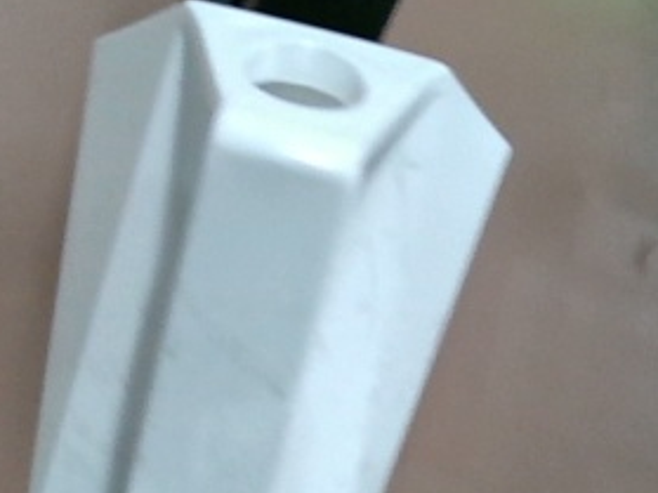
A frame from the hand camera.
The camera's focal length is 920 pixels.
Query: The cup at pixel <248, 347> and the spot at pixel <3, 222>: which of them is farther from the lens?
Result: the spot at pixel <3, 222>
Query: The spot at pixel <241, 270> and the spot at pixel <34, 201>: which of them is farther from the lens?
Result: the spot at pixel <34, 201>
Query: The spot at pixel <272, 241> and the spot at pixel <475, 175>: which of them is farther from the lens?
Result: the spot at pixel <475, 175>
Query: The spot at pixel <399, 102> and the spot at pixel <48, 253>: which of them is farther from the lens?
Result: the spot at pixel <48, 253>
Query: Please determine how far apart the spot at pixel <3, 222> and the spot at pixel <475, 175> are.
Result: about 39.6 cm
